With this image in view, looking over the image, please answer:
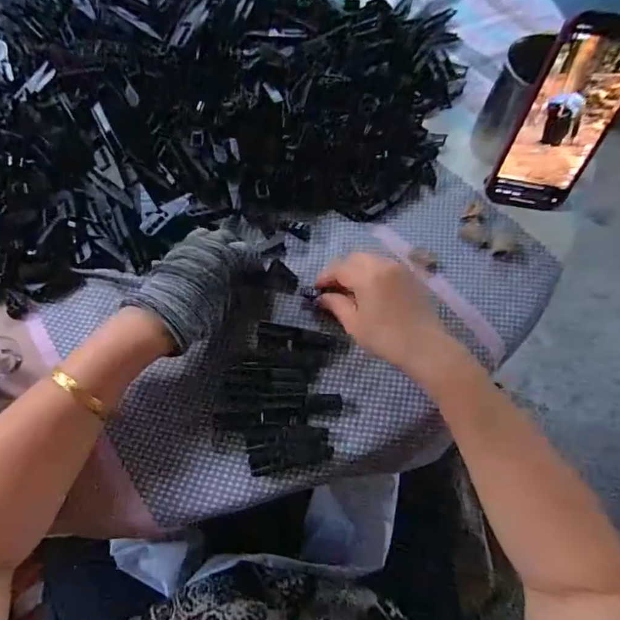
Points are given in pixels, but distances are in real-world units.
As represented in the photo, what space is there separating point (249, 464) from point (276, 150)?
0.288 metres

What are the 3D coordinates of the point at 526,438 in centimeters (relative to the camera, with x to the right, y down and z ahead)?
(15.8, 9.7, 35.3)

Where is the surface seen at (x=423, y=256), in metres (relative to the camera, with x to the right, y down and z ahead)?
(0.105, -0.049, 0.456)

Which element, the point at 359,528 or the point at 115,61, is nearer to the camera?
the point at 115,61

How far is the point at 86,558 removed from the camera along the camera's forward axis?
53.4cm

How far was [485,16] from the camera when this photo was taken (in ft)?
2.159

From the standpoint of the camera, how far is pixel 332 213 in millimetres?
461

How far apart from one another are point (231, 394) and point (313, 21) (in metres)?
0.403

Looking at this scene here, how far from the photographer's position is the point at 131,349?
1.023 feet

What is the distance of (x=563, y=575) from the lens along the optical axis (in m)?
0.332

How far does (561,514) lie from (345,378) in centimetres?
18.2

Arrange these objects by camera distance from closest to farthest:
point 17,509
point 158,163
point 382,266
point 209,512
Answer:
point 17,509 → point 209,512 → point 382,266 → point 158,163

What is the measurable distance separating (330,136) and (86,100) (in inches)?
9.64

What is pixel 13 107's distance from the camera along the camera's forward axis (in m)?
0.439

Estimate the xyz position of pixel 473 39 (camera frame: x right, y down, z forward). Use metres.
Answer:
(0.198, -0.333, 0.623)

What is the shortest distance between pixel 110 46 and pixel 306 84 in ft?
0.651

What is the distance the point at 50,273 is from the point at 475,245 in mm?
399

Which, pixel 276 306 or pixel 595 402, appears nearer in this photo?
pixel 276 306

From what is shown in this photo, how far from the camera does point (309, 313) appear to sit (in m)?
0.409

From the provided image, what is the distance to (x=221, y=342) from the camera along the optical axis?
360 mm

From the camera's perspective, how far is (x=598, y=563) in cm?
32.6

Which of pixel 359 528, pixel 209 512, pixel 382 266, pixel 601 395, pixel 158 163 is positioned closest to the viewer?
pixel 209 512

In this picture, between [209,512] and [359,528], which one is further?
[359,528]
